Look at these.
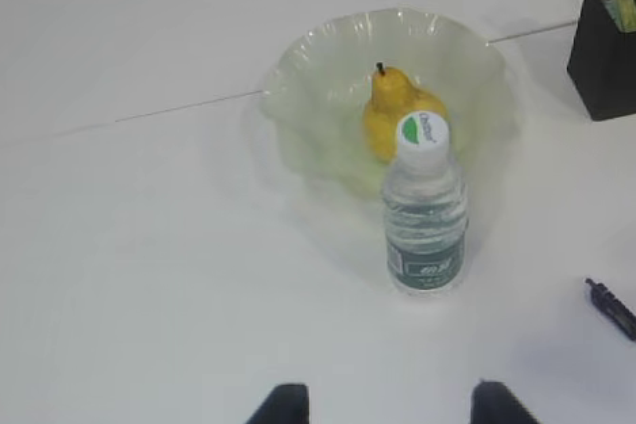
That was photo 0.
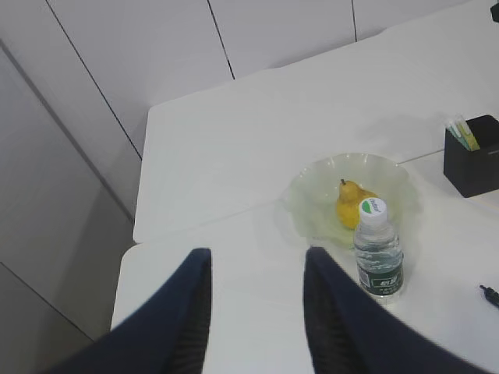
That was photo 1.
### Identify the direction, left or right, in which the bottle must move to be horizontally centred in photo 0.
left

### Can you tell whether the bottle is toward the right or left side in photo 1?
right

